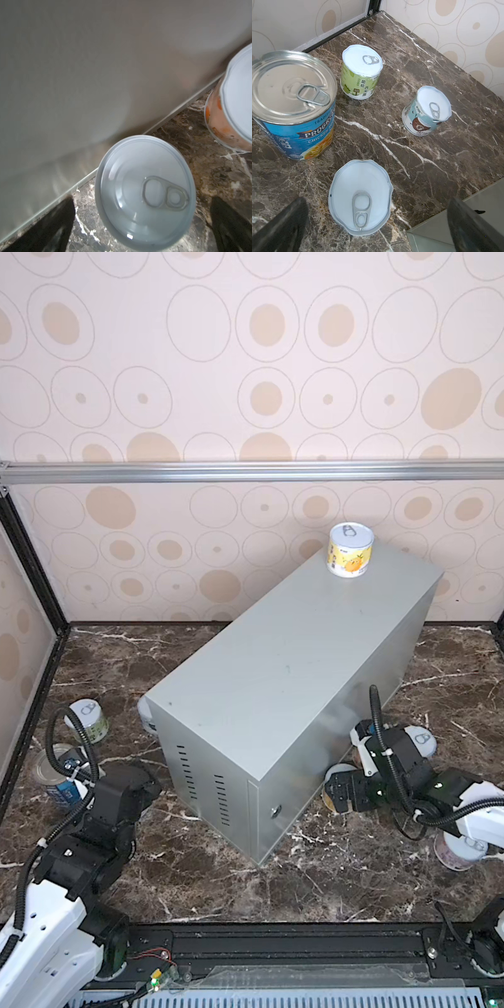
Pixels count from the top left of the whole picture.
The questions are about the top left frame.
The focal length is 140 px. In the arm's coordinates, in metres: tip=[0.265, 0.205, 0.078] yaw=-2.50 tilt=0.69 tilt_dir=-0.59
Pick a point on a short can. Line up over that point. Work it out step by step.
Short can: at (145, 189)
Spot straight below the gripper: (143, 200)
Offset right in the image: about 0.002 m
Offset up in the image: about 0.007 m
Image right, in the arm's axes = (cos(yaw), sin(yaw)) = (cos(-2.50), sin(-2.50)) = (-0.801, -0.598)
Image up, in the arm's axes = (-sin(yaw), cos(yaw)) = (0.598, -0.801)
Move = offset right * image right + offset up * image up = 0.002 * (-0.801, -0.598) + 0.007 * (0.598, -0.801) = (0.003, -0.007) m
Goal = tip + move = (0.265, 0.205) + (0.003, -0.007) = (0.268, 0.198) m
Length of the move = sqrt(0.003^2 + (-0.007)^2) = 0.008 m
Lined up already (within 0.02 m)? 0.008 < 0.02, so yes
